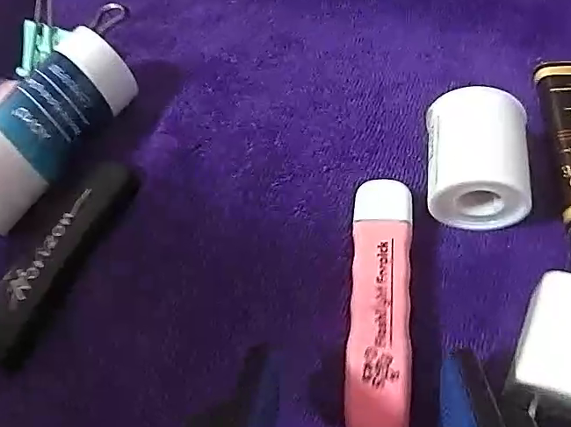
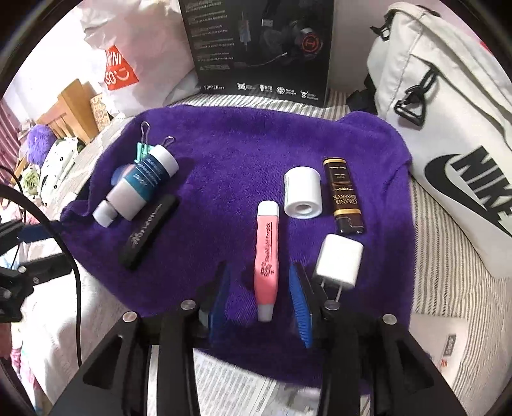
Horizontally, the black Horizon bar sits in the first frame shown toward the left.
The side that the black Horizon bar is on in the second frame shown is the left.
